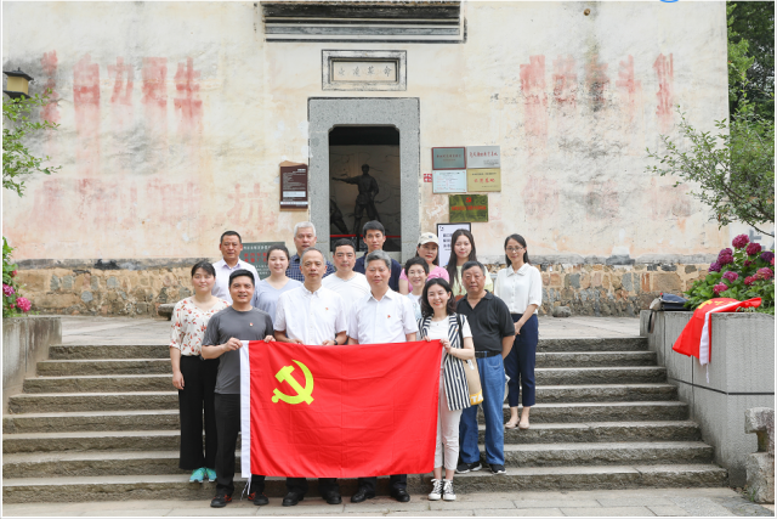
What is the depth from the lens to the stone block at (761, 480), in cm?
478.5
